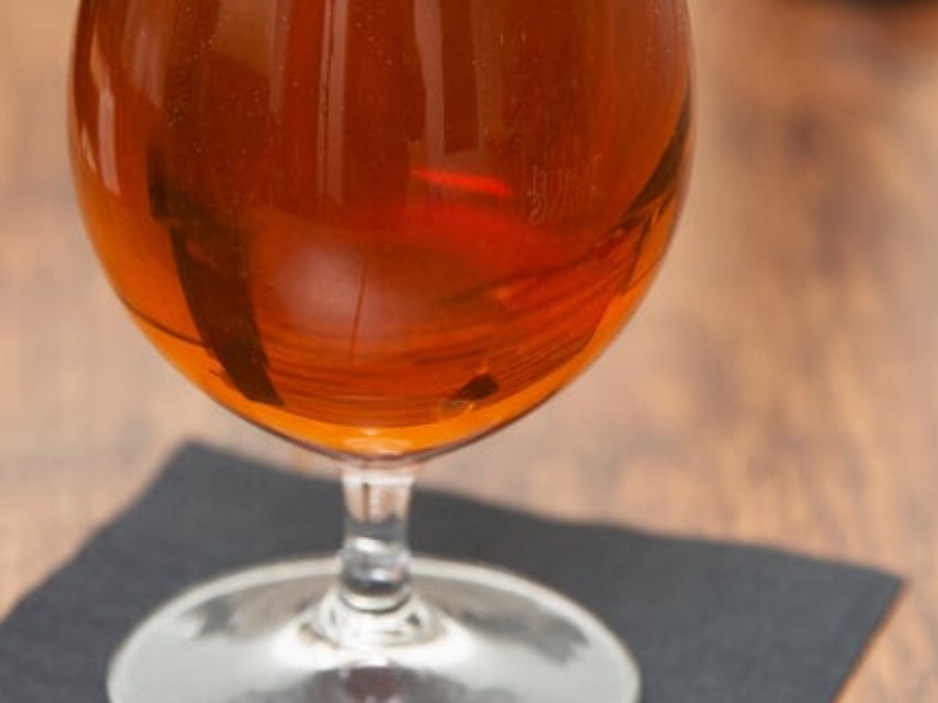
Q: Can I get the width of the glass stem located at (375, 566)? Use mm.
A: 10 mm
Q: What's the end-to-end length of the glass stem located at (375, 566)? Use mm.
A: 26 mm
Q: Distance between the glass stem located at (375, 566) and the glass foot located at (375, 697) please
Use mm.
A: 21 mm
